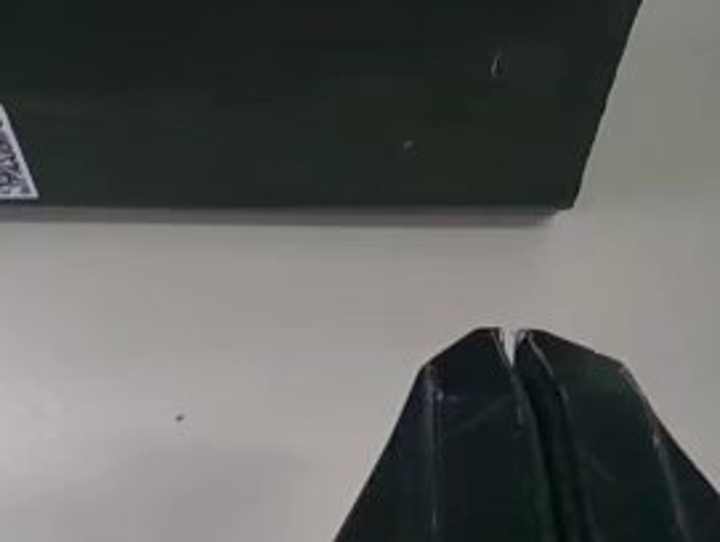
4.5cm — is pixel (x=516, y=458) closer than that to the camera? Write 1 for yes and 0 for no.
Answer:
0
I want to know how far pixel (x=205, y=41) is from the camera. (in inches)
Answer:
6in
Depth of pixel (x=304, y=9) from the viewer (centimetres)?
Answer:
14cm
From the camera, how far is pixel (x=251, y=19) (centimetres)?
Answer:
14cm
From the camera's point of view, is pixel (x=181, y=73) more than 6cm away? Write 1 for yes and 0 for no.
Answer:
1
